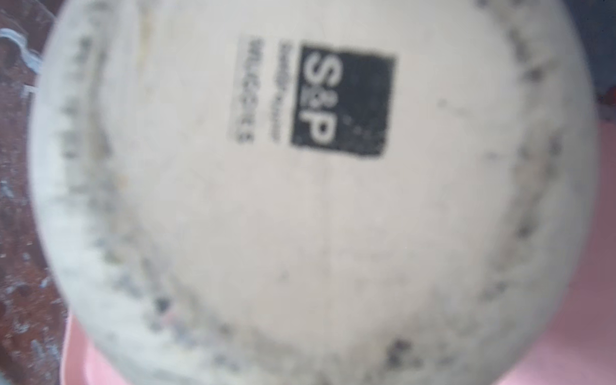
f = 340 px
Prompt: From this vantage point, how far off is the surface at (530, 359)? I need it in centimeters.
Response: ~11.7 centimeters

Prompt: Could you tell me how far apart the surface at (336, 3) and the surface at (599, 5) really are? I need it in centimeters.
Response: ~5.7 centimeters

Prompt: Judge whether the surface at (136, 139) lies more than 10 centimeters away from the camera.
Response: no

